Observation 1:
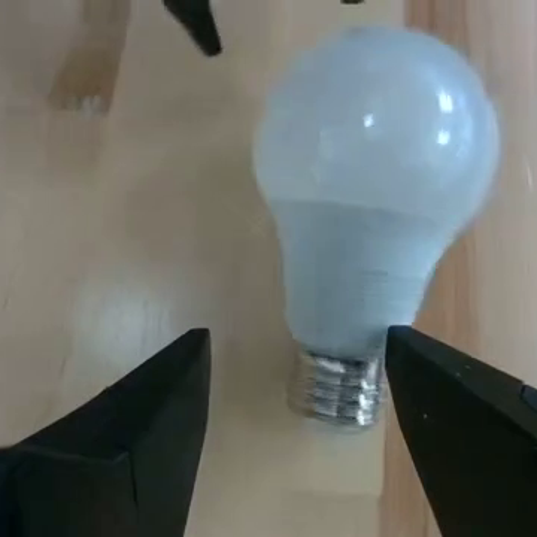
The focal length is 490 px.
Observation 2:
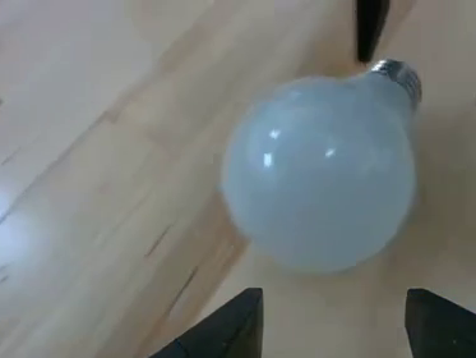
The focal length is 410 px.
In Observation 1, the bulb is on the right.
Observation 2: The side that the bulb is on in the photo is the right.
